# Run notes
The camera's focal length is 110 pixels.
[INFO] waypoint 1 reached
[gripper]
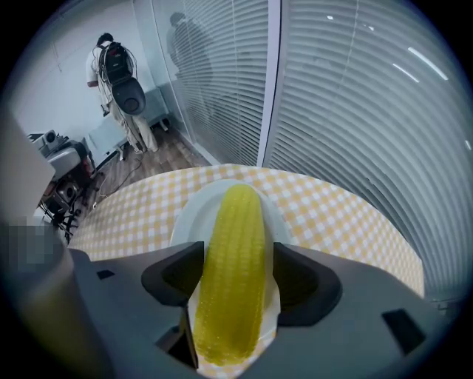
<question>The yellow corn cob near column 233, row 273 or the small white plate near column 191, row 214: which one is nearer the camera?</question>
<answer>the yellow corn cob</answer>
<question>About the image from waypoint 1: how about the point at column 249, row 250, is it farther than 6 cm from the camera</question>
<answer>yes</answer>
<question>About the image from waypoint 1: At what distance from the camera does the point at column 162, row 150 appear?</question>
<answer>roughly 134.5 cm</answer>
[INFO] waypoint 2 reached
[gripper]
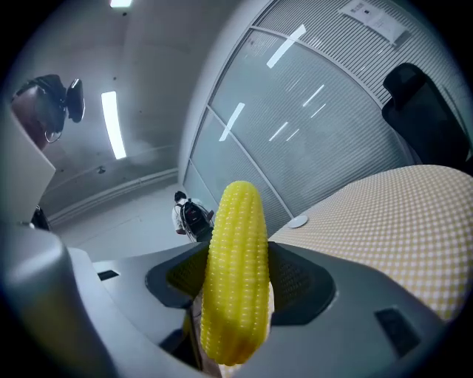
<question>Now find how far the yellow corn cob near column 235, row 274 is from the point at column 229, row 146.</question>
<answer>roughly 133.8 cm</answer>
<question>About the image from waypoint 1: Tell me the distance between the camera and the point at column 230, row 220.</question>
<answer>roughly 9.2 cm</answer>
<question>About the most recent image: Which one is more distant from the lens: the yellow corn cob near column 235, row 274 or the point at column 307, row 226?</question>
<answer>the point at column 307, row 226</answer>
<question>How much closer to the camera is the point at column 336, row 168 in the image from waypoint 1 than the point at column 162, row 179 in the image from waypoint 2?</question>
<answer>224.5 cm</answer>
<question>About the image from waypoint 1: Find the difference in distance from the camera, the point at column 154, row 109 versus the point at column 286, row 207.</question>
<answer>roughly 104.9 cm</answer>
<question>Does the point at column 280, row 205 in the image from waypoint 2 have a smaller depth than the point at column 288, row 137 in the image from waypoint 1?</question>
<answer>no</answer>
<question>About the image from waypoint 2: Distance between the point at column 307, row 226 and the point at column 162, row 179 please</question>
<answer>roughly 301.7 cm</answer>
